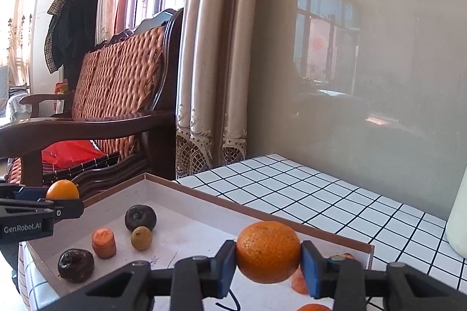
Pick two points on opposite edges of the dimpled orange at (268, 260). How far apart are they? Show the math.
Real span ≈ 3.2 cm
Edges: (268, 221), (268, 283)
Apparent span = 283 - 221 = 62 px
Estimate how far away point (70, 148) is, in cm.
80.8
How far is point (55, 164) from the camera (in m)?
0.735
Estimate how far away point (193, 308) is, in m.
0.063
